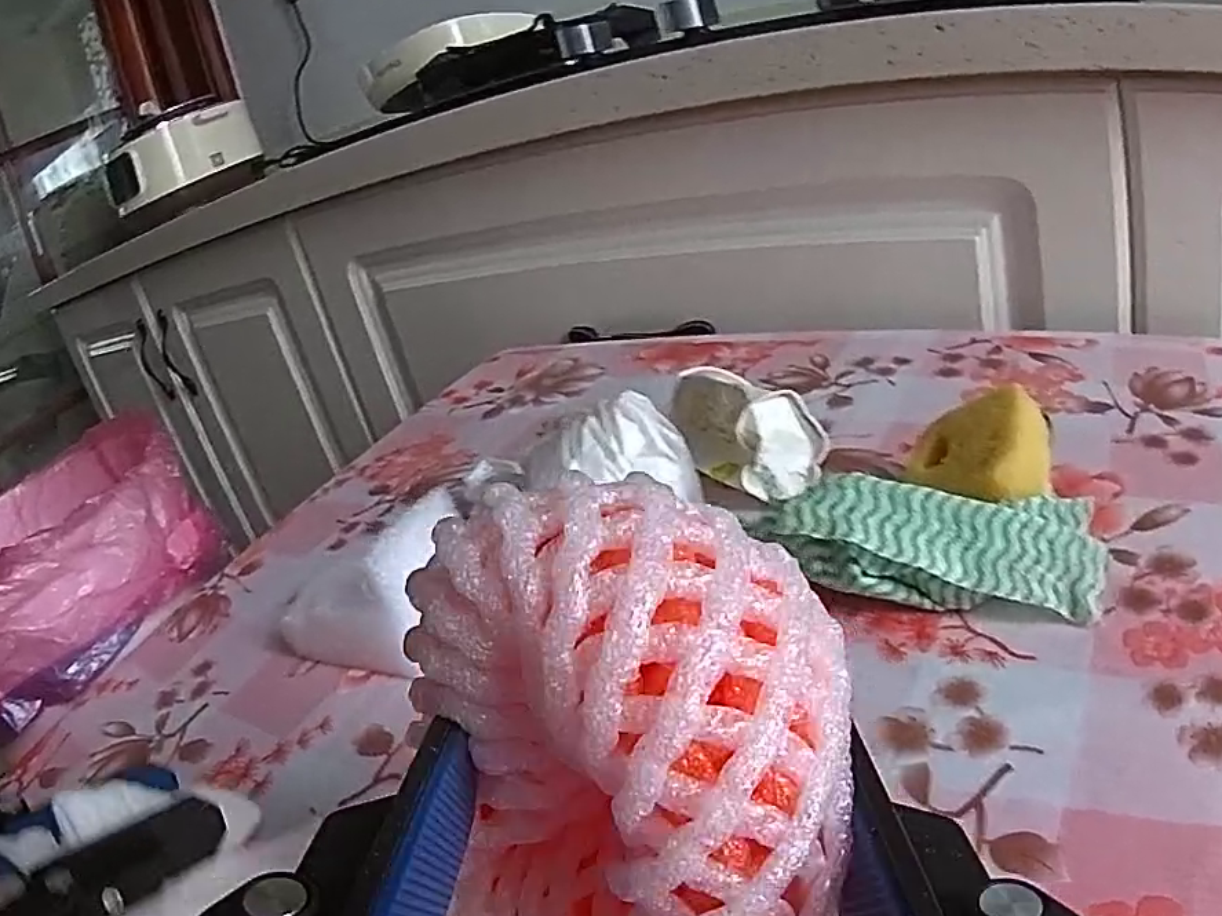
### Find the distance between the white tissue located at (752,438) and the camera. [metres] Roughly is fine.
It's about 0.37 metres away.

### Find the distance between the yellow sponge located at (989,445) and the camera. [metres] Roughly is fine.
It's about 0.29 metres away.

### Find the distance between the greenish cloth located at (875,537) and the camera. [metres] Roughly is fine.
It's about 0.28 metres away.

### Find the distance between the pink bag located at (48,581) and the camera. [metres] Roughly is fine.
It's about 0.38 metres away.

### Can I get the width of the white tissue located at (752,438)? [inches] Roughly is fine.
Just about 2 inches.

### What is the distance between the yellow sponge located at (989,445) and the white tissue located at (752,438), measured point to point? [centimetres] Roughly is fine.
Straight line: 11 centimetres.

